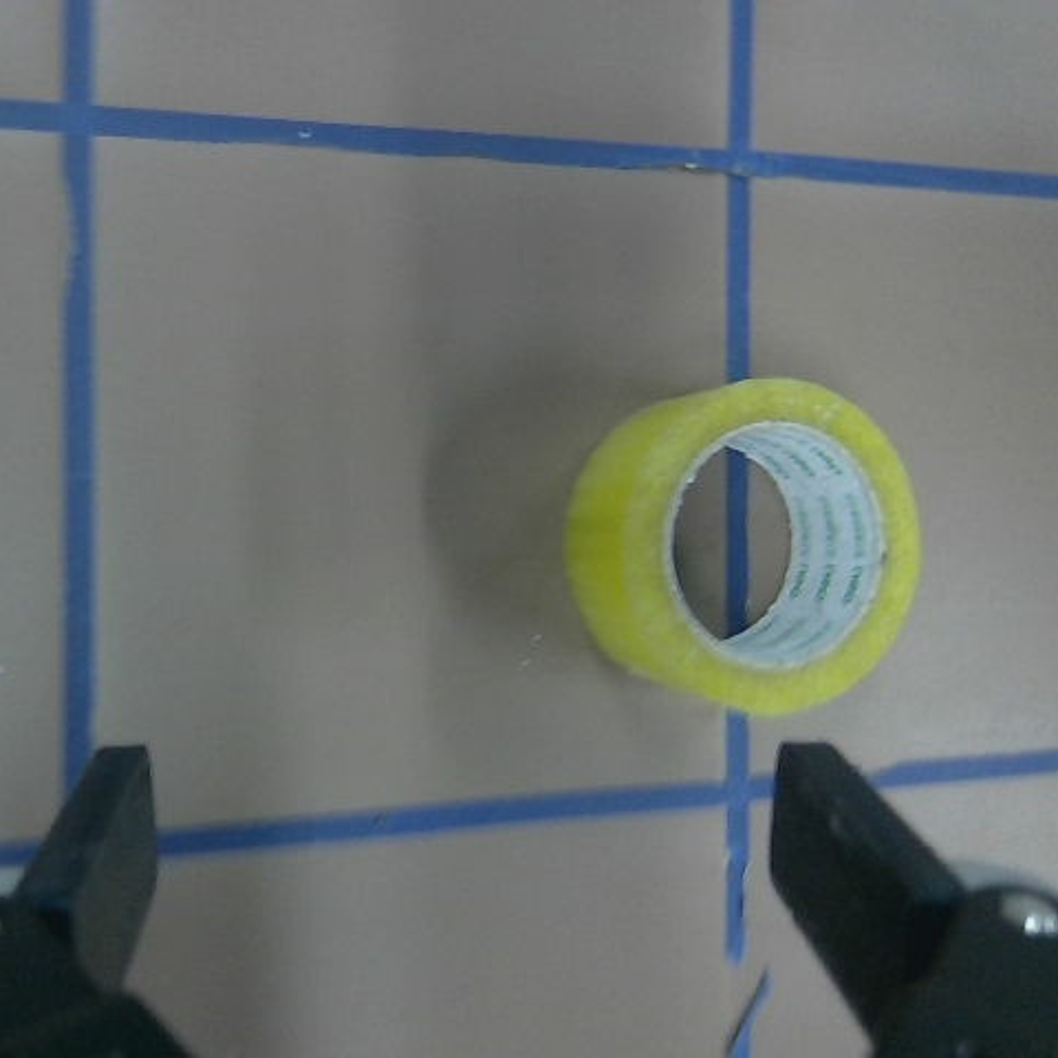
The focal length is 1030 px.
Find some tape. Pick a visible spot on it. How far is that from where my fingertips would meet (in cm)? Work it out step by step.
Where the fingertips would meet: at (460, 775), depth ≈ 15.9 cm
Tape: at (836, 616), depth ≈ 36.2 cm
Forward = object depth - fingertip depth = 36.2 - 15.9 = 20.3 cm
Right of the fingertips ≈ 14.7 cm
Down from the fingertips ≈ -0.7 cm
Total distance = √(forward² + right² + down²) = √(20.3² + 14.7² + (-0.7)²) = 25.1 cm
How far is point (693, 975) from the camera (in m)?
0.390
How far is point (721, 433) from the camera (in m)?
0.341
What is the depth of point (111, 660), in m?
0.344
